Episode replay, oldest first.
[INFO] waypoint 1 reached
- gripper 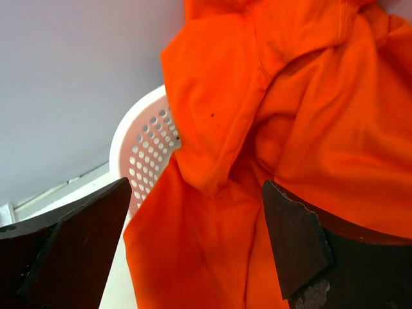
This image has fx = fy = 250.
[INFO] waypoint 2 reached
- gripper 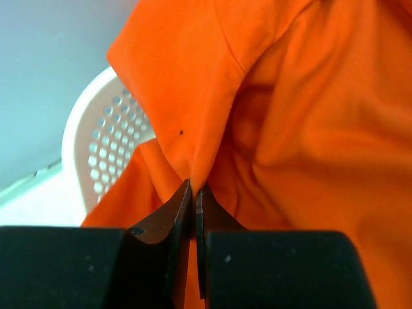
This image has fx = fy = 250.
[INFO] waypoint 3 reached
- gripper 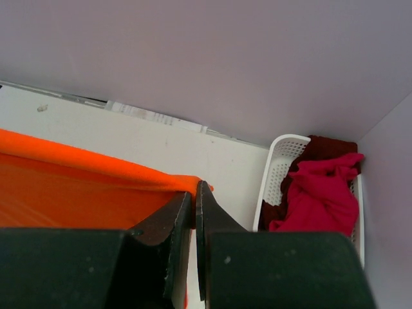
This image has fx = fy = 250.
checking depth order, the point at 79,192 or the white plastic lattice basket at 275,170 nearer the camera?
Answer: The point at 79,192.
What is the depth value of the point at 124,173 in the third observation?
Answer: ~14.8 centimeters.
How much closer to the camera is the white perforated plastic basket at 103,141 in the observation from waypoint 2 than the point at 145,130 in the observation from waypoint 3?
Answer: 52.0 centimeters.
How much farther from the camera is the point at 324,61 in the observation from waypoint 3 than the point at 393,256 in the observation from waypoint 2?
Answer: 40.7 centimeters.
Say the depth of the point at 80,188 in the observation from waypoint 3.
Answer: ~15.7 centimeters.
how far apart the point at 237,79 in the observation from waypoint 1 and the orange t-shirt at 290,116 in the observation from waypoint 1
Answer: ~4.6 centimeters.
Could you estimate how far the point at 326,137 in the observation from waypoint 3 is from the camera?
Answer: ~70.1 centimeters.
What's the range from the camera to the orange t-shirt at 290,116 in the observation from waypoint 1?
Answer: ~17.6 centimeters.
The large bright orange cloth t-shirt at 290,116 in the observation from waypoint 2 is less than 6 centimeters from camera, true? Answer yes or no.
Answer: No.
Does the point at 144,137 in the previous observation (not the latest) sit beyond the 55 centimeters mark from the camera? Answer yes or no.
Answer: No.
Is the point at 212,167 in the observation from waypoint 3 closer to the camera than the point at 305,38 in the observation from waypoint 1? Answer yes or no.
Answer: No.
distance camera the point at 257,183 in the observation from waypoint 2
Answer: ~15.9 centimeters.
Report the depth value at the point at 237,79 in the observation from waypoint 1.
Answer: ~18.5 centimeters.
